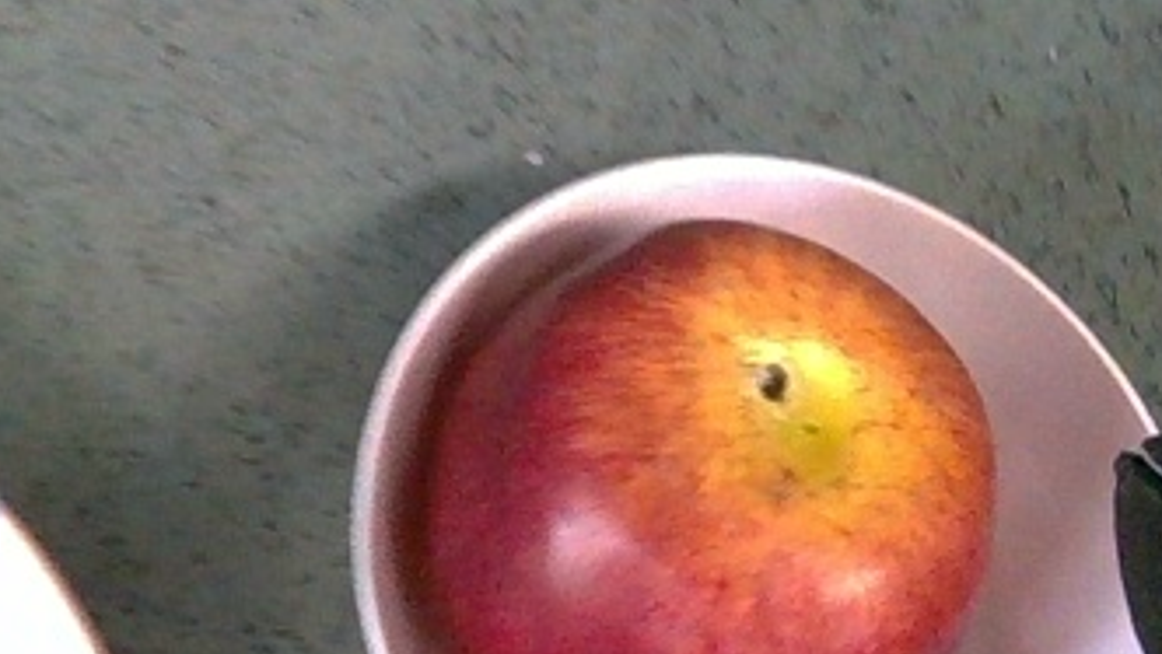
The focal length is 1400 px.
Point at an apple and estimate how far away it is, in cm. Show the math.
Location: (701, 540)
Endpoints: (433, 428), (968, 606)
Span in the image = √((968 - 433)² + (606 - 428)²) = 564 px
True span ≈ 7.6 cm
Distance = focal length · true span / span in the image = 1400 · 7.6 / 564 = 18.9 cm
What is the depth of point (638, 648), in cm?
17.4
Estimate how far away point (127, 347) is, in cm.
25.4
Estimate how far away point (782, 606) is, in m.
0.171
